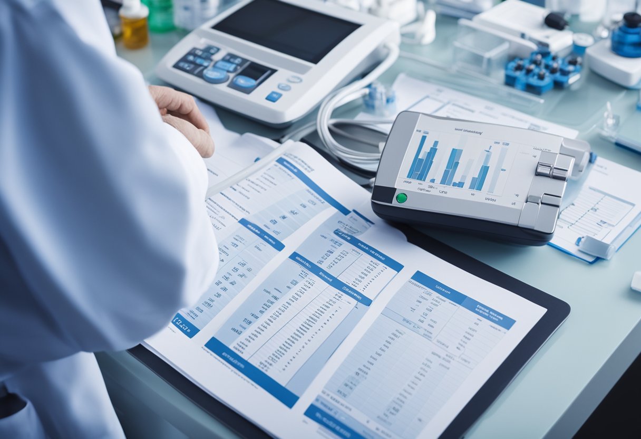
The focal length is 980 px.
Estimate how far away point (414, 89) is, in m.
1.082
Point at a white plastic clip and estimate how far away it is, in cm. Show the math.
Pixel: (596, 247)
Opposite edges: (576, 240), (615, 252)
Span in the image = sqrt((615 - 576)^2 + (252 - 240)^2) = 41 px
Real span ≈ 3.6 cm
Distance from the camera = focal length * real span / span in the image = 980 * 3.6 / 41 = 86.0 cm
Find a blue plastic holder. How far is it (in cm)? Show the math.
Pixel: (543, 72)
Opposite edges: (505, 76), (581, 68)
Span in the image = sqrt((581 - 505)^2 + (76 - 68)^2) = 76 px
Real span ≈ 8.3 cm
Distance from the camera = focal length * real span / span in the image = 980 * 8.3 / 76 = 107.0 cm
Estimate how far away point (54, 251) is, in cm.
66.6
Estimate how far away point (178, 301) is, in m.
0.706
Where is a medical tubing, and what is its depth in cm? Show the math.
Pixel: (343, 99)
Opposite edges: (337, 157), (388, 43)
Span in the image = sqrt((388 - 337)^2 + (157 - 43)^2) = 125 px
Real span ≈ 12.7 cm
Distance from the camera = focal length * real span / span in the image = 980 * 12.7 / 125 = 99.6 cm
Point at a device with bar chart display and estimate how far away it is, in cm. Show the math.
Pixel: (475, 177)
Opposite edges: (379, 169), (579, 175)
Span in the image = sqrt((579 - 379)^2 + (175 - 169)^2) = 200 px
Real span ≈ 17.8 cm
Distance from the camera = focal length * real span / span in the image = 980 * 17.8 / 200 = 87.2 cm
